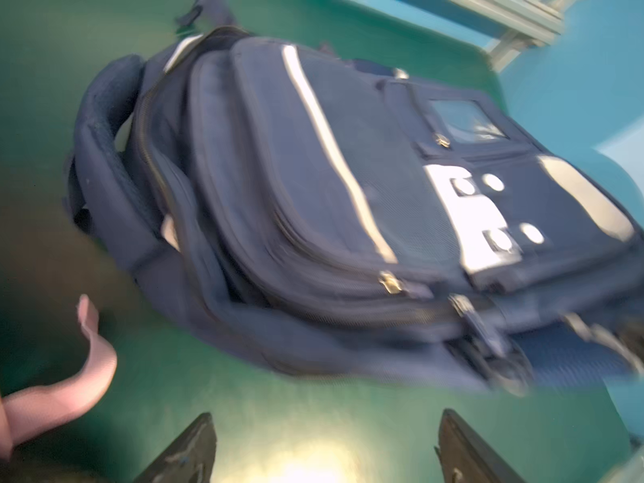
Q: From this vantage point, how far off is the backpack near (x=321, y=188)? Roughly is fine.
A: 16 centimetres, roughly.
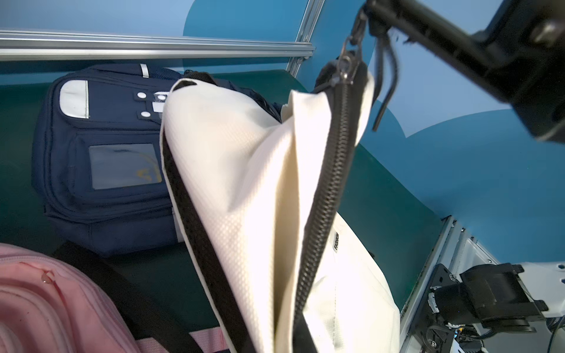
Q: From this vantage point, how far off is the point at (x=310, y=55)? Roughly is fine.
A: 66 centimetres, roughly.
